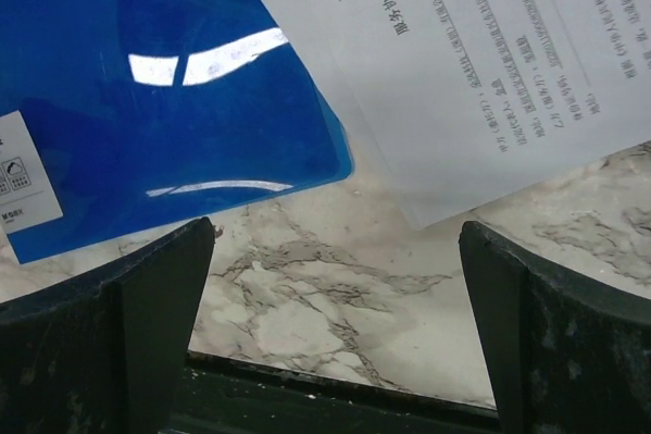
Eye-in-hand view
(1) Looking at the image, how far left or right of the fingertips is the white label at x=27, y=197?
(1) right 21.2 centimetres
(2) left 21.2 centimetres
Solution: 2
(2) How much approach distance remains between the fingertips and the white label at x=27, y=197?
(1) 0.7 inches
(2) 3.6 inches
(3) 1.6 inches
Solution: 2
